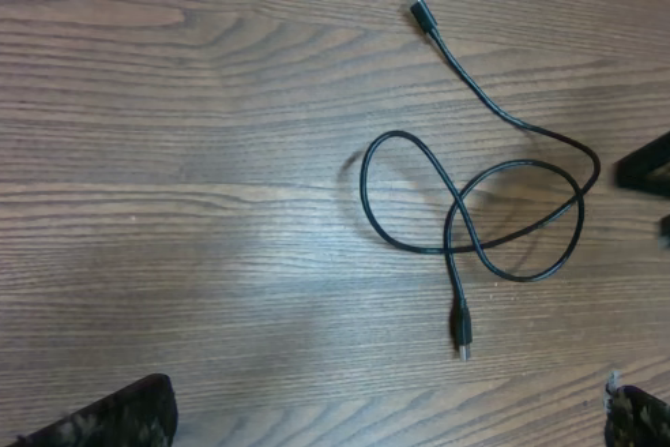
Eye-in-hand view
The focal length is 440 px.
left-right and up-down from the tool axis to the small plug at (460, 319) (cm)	right 5.1 and down 13.6
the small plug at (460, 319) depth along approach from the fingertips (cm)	22.1
